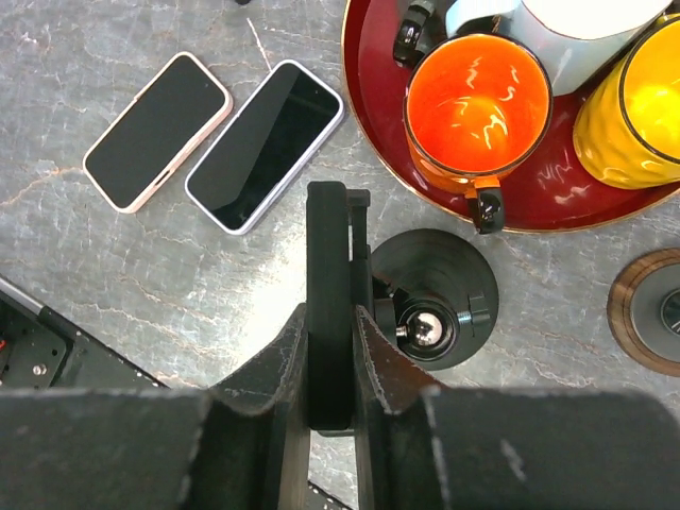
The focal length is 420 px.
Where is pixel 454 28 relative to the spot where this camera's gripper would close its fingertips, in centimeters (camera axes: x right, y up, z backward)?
(7.2, 15.9, -10.1)

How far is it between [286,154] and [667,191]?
284 mm

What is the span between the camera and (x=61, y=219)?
406 millimetres

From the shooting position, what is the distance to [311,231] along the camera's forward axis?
12.6cm

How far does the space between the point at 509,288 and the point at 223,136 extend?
0.272 metres

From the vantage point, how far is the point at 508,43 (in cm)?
24.5

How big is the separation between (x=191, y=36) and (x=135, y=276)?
0.232 meters

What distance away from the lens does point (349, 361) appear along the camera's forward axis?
0.386ft

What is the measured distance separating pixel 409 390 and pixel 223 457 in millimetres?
42

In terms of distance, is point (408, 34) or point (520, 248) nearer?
point (408, 34)

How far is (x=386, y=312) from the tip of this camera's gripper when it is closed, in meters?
0.027

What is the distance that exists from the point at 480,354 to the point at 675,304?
0.455 ft

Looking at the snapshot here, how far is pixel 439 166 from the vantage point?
252 mm

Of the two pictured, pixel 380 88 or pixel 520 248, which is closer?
pixel 520 248

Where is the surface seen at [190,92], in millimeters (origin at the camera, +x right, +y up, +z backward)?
(-133, 147, -372)

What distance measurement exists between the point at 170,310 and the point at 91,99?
8.85 inches

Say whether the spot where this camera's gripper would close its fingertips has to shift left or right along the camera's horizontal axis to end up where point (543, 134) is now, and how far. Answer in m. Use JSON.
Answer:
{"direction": "right", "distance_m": 0.122}

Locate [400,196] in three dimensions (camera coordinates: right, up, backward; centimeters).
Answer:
(5.1, 5.0, -34.4)

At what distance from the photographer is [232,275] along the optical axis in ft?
1.213

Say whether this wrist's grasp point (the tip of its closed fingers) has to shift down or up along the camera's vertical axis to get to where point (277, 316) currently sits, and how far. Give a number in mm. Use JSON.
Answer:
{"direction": "down", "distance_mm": 31}

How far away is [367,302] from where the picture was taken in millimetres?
154

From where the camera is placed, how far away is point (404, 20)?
268mm

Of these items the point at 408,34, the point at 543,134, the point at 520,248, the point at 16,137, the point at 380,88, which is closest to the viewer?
the point at 543,134

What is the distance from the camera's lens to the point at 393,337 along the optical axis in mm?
164

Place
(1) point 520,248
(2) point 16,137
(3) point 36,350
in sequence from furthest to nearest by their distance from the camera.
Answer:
(2) point 16,137 > (3) point 36,350 > (1) point 520,248

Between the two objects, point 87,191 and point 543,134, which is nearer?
point 543,134

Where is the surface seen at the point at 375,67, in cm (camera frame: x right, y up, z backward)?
(3.2, 15.9, -34.8)
